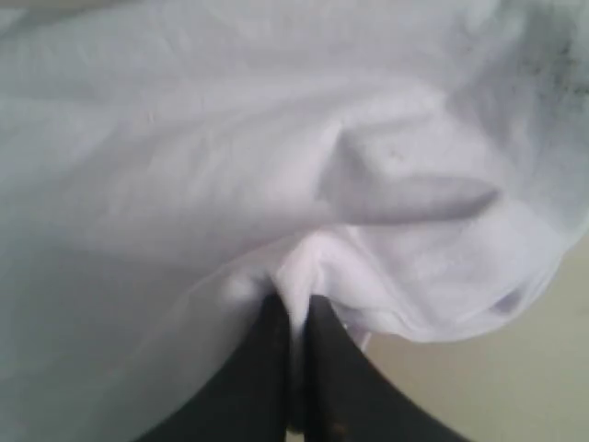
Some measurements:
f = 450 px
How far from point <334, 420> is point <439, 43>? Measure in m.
0.143 metres
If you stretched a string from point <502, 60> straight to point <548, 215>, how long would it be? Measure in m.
0.056 metres
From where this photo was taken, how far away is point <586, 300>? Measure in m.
0.135 metres
